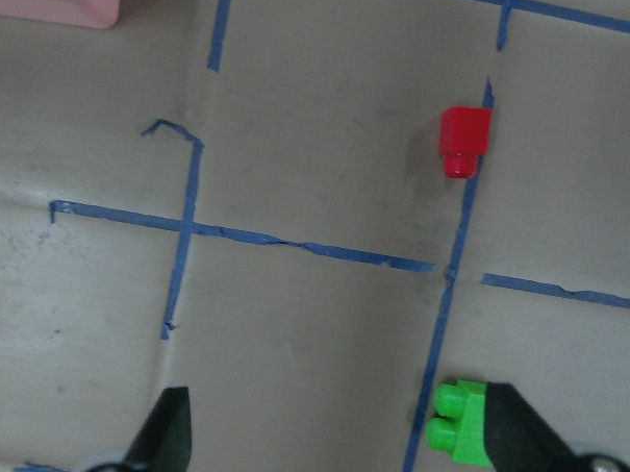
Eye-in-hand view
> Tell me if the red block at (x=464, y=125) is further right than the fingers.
Yes.
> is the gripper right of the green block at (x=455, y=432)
No.
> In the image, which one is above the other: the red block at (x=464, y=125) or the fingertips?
The red block at (x=464, y=125).
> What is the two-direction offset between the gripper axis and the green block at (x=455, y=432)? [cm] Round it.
12 to the right / 15 down
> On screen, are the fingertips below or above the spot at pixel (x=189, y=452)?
Above.
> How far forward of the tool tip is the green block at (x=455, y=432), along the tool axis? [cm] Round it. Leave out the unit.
24
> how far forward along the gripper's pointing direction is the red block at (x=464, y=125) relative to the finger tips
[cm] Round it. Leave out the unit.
24
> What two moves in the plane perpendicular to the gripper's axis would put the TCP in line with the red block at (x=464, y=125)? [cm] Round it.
12 to the right / 11 up
